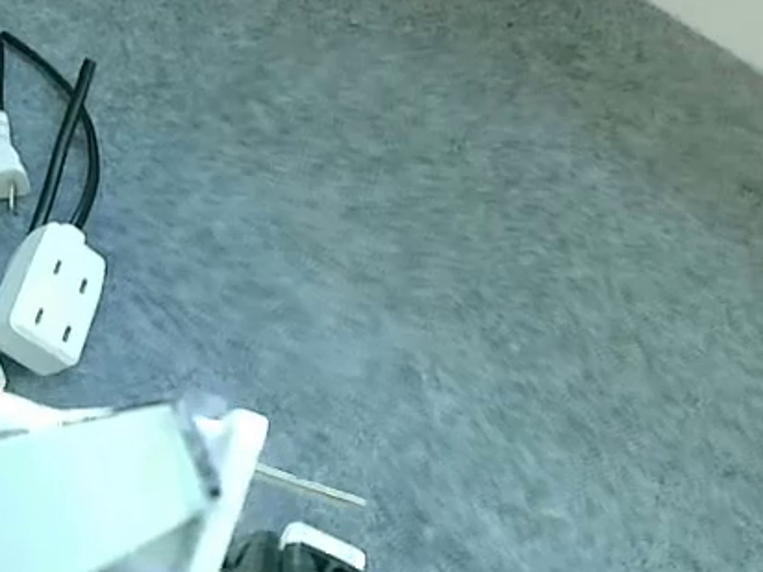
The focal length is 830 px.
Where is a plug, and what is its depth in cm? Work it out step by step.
Location: (39, 317)
Endpoints: (22, 363), (77, 230)
Size in pixels = sqrt((77 - 22)**2 + (363 - 230)**2) = 144 px
Real size ~ 5.4 cm
Distance = focal length * real size / size in pixels = 830 * 5.4 / 144 = 31.1 cm
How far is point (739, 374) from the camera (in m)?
0.344
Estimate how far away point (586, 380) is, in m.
0.335
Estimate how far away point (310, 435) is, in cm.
31.3
